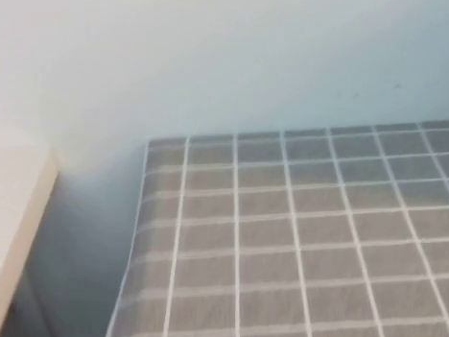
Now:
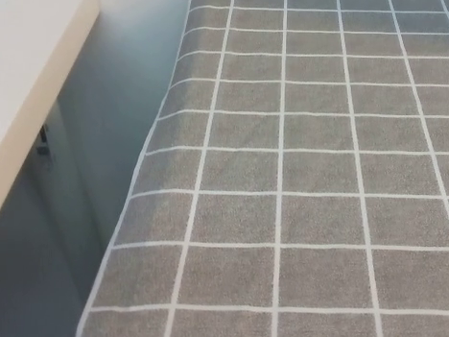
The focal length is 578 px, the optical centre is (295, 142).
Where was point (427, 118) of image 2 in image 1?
[370, 280]
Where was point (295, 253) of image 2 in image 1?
out of view
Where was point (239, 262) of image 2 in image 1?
out of view
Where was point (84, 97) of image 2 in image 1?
[47, 247]
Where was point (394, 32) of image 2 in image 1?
[337, 182]
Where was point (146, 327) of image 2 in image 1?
out of view
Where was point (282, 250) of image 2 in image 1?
out of view
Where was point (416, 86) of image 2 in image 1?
[359, 243]
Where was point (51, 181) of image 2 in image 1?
[16, 331]
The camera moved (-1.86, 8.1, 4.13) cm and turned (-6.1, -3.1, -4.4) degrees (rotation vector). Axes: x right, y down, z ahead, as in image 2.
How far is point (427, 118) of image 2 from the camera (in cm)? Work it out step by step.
Match in image 1: (370, 280)
Lens distortion: small
Corrected for the turn = (370, 280) rotated by (6.1, 3.1, 4.4) degrees = (392, 224)
Parallax in y = 224 - 118 = 106 px
Pixels from centre = 224 - 142 = 82 px
Depth = (focal length × move down - pixels from centre × move ahead) / parallax = (578 × 8.1 - 82 × 4.13) / 106 = (4681.8 - 338.66) / 106 = 4343.14 / 106 = 41.0 cm
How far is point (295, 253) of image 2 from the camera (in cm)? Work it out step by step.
Match in image 1: out of view, so can't triangulate
Depth ≈ 31.5 cm
